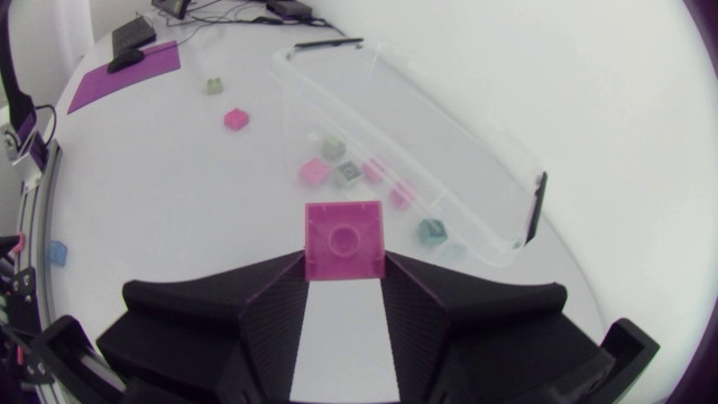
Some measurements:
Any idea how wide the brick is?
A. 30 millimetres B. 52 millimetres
A

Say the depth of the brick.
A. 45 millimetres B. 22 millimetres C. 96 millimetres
C

